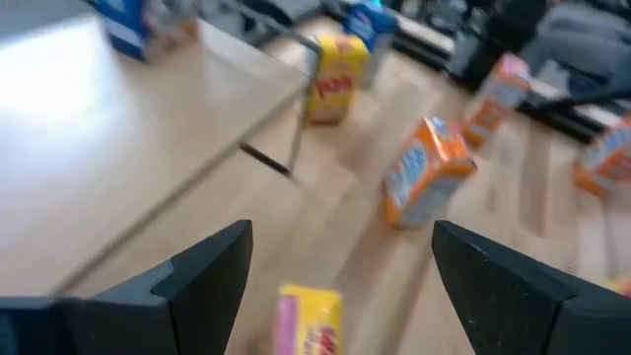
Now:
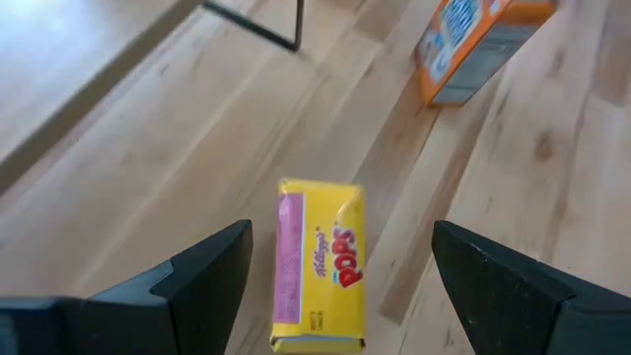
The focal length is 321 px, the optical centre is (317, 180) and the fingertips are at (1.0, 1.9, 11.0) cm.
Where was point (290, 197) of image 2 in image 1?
[286, 298]
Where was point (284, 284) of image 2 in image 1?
out of view
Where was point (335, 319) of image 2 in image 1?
out of view
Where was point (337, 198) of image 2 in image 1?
[323, 301]
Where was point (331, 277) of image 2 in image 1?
out of view
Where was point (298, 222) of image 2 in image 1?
[292, 318]
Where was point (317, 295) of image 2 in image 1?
out of view
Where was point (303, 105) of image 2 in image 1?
[292, 219]
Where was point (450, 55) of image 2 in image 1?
[408, 191]
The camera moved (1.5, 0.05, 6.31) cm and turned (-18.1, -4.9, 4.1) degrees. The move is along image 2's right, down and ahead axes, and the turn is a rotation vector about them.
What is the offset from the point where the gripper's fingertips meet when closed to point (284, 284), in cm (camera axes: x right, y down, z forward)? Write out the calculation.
In image 1: out of view, so can't triangulate
Depth by eye ≈ 13.1 cm
Right of the camera = (x - centre x) · depth / focal length = (284 - 317) · 13.1 / 321 = -1.3 cm
Down from the camera = (y - centre y) · depth / focal length = (284 - 180) · 13.1 / 321 = 4.2 cm
Offset = (right, down, depth) - fingertips = (-1.3, 4.2, 13.1) - (1.0, 1.9, 11.0) = (-2.3, 2.3, 2.1) cm
Would the fingertips close on that exact spot? no
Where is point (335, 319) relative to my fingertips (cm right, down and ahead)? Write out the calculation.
In image 1: out of view, so can't triangulate
Depth by eye ≈ 12.6 cm
Right of the camera = (x - centre x) · depth / focal length = (335 - 317) · 12.6 / 321 = 0.7 cm
Down from the camera = (y - centre y) · depth / focal length = (319 - 180) · 12.6 / 321 = 5.5 cm
Offset = (right, down, depth) - fingertips = (0.7, 5.5, 12.6) - (1.0, 1.9, 11.0) = (-0.3, 3.6, 1.6) cm
Would the fingertips close on that exact spot? no
